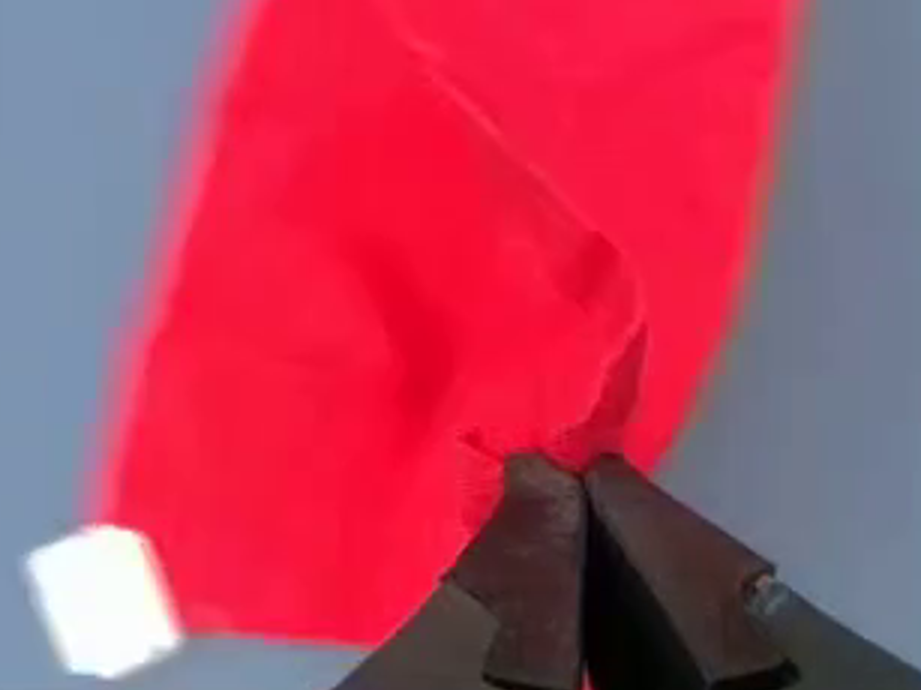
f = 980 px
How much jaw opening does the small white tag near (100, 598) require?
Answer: 53 mm
